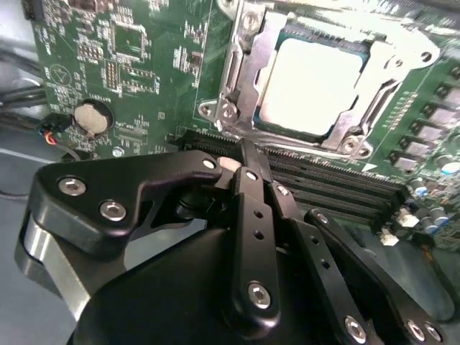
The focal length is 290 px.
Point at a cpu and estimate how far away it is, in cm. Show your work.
Pixel: (310, 85)
Endpoints: (296, 130), (324, 45)
Size in the image = √((324 - 296)² + (130 - 45)²) = 89 px
True size ≈ 4.4 cm
Distance from the camera = focal length × true size / size in the image = 290 × 4.4 / 89 = 14.3 cm
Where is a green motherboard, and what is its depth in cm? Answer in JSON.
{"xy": [137, 65], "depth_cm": 15.2}
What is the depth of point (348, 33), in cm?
12.6
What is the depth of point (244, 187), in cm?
10.9
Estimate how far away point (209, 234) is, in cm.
8.5
